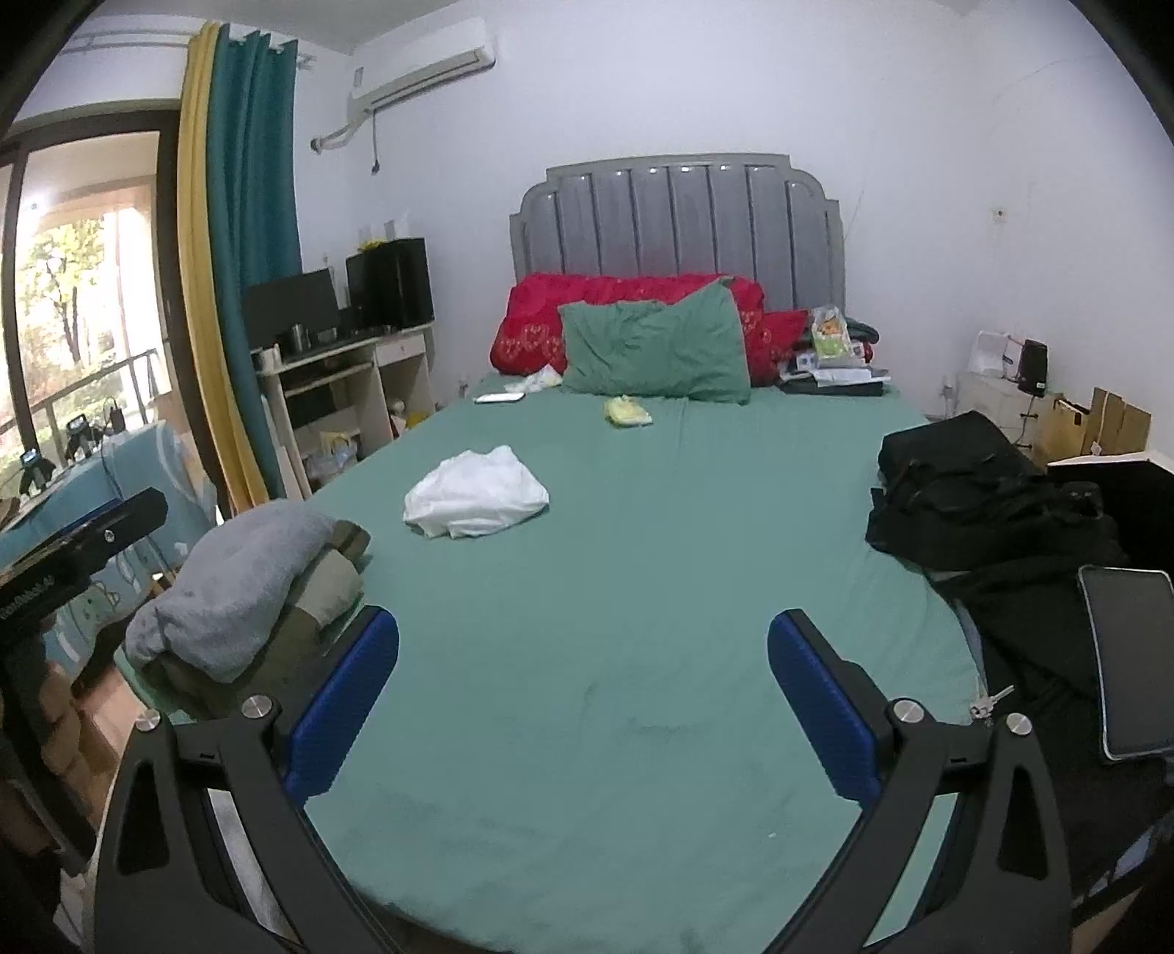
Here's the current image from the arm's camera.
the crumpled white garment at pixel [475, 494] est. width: 221 mm
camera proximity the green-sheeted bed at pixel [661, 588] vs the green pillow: the green-sheeted bed
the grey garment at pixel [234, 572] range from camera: 382 mm
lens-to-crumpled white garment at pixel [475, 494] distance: 691 mm
